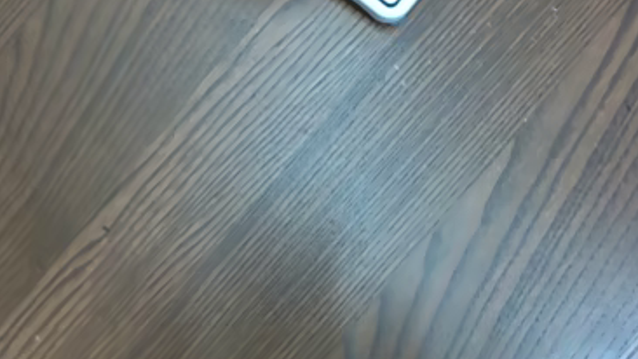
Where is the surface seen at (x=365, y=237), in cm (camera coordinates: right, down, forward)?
(2.6, 3.5, 33.7)

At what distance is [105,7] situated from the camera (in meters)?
0.353

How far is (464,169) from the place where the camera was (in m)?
0.342

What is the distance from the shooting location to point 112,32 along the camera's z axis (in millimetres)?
351

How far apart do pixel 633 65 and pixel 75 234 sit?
347mm

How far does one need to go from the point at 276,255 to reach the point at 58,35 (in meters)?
0.199

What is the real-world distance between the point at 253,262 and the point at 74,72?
16.6cm

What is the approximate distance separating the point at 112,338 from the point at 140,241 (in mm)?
61

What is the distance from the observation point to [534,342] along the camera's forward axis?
0.331m

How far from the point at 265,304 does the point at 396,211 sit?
9.4 centimetres

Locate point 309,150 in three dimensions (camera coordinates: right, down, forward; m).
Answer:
(-0.007, -0.017, 0.343)

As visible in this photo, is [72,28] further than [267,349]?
Yes

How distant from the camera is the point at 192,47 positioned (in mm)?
350

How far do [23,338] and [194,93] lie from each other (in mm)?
185

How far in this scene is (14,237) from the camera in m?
0.336

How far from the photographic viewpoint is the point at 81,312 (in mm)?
331

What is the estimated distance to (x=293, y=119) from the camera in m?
0.345

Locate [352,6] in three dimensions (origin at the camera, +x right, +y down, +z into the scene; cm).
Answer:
(1.9, -10.6, 35.3)

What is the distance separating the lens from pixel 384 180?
0.341 meters
